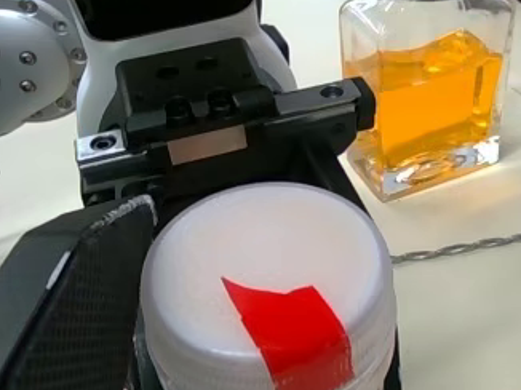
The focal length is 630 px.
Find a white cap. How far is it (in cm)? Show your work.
Pixel: (269, 296)
Edges: (146, 328), (394, 300)
Size in the image = √((394 - 146)² + (328 - 300)²) = 250 px
Real size ≈ 3.6 cm
Depth = focal length × real size / size in the image = 630 × 3.6 / 250 = 9.1 cm
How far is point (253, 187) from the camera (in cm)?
11.0
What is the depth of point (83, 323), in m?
0.07
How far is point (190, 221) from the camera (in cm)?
10.4
